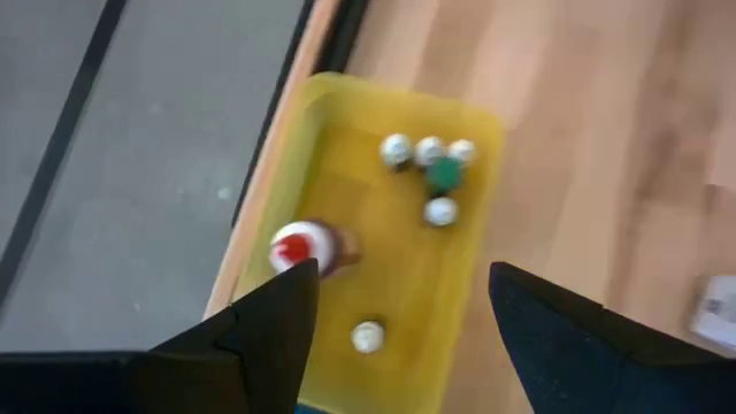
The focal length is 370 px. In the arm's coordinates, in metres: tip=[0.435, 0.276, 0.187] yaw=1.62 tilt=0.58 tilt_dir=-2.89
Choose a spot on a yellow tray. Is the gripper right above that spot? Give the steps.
Yellow tray: pixel (344, 127)
Where the gripper would land: (416, 286)
Error right in the image ≈ -0.051 m
Error up in the image ≈ 0.120 m
Image right, in the arm's axes = (cos(yaw), sin(yaw)) = (cos(1.62), sin(1.62)) = (-0.049, 0.999)
Image up, in the arm's axes = (-sin(yaw), cos(yaw)) = (-0.999, -0.049)
Move = error right × image right + error up × image up = -0.051 × (-0.049, 0.999) + 0.120 × (-0.999, -0.049) = (-0.117, -0.057) m
Target = tip + move = (0.435, 0.276) + (-0.117, -0.057) = (0.318, 0.219) m
Distance to move = √((-0.117)² + (-0.057)²) = 0.130 m
Lined up (within 0.02 m)? 0.130 ≥ 0.02, so no
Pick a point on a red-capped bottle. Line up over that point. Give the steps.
Red-capped bottle: pixel (301, 248)
Where the gripper would land: (416, 286)
Error right in the image ≈ -0.051 m
Error up in the image ≈ 0.017 m
Image right, in the arm's axes = (cos(yaw), sin(yaw)) = (cos(1.62), sin(1.62)) = (-0.049, 0.999)
Image up, in the arm's axes = (-sin(yaw), cos(yaw)) = (-0.999, -0.049)
Move = error right × image right + error up × image up = -0.051 × (-0.049, 0.999) + 0.017 × (-0.999, -0.049) = (-0.014, -0.052) m
Target = tip + move = (0.435, 0.276) + (-0.014, -0.052) = (0.421, 0.224) m
Distance to move = √((-0.014)² + (-0.052)²) = 0.054 m
Lined up before moving (within 0.02 m)? 0.054 ≥ 0.02, so no
